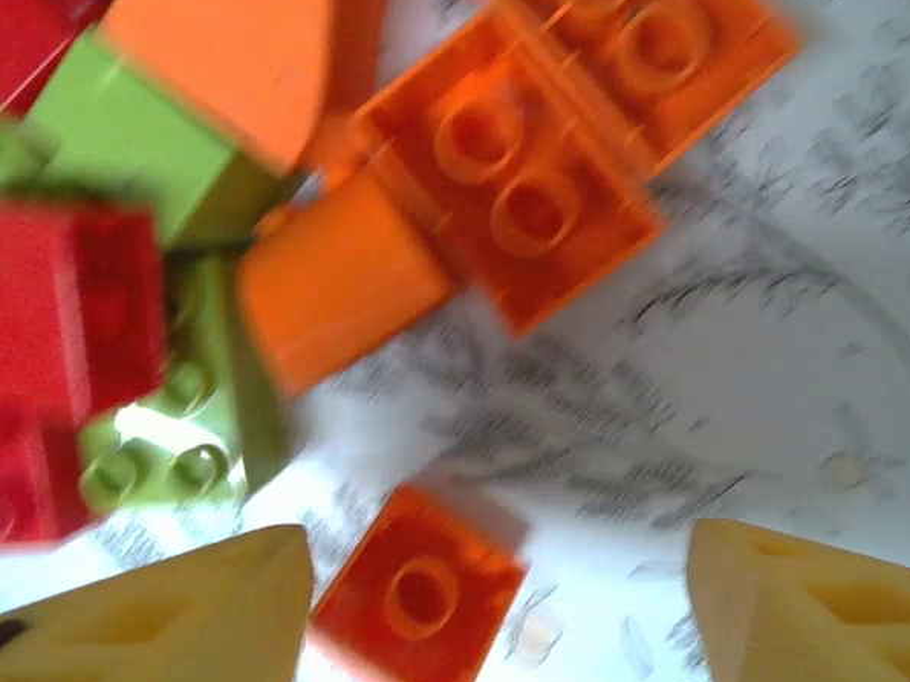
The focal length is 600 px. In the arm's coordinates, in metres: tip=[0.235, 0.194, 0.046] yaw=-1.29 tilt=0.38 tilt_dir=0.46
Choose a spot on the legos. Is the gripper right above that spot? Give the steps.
Legos: pixel (520, 201)
Going straight down, the gripper lands at: (511, 477)
Gap right in the picture: about 0.003 m
Gap up in the picture: about 0.055 m
Picture right, in the arm's axes = (cos(yaw), sin(yaw)) = (cos(-1.29), sin(-1.29)) = (0.277, -0.961)
Picture up, in the arm's axes = (-sin(yaw), cos(yaw)) = (0.961, 0.277)
Move = gap right * picture right + gap up * picture up = 0.003 * (0.277, -0.961) + 0.055 * (0.961, 0.277) = (0.054, 0.012) m
Target = tip + move = (0.235, 0.194) + (0.054, 0.012) = (0.289, 0.206) m
Distance to move = sqrt(0.054^2 + 0.012^2) = 0.055 m
Lined up (within 0.02 m)? 0.055 >= 0.02, so no
